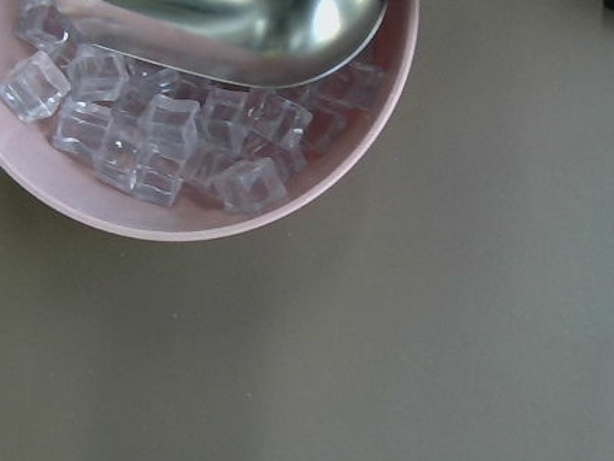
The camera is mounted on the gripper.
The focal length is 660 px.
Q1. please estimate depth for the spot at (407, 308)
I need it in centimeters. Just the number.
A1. 36.0

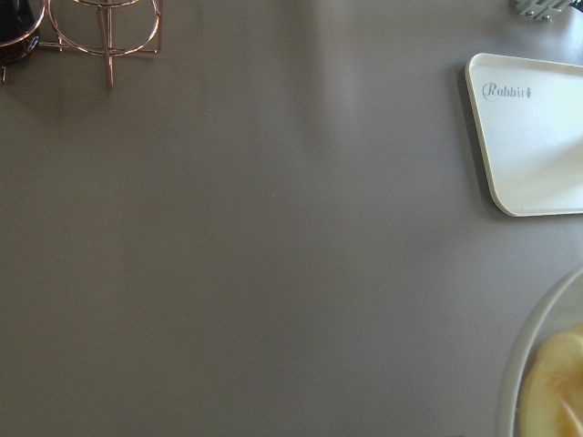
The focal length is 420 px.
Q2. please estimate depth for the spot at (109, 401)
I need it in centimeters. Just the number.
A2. 33.9

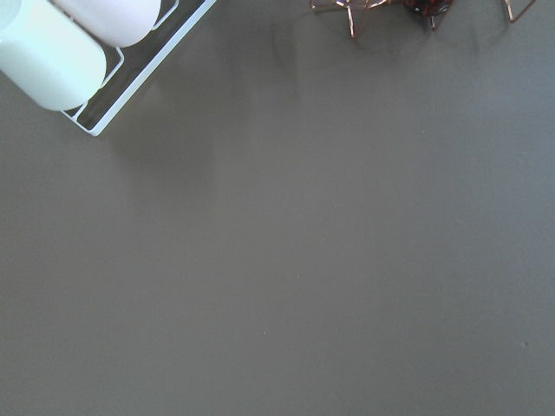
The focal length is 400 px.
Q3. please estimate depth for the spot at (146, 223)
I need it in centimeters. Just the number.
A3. 42.0

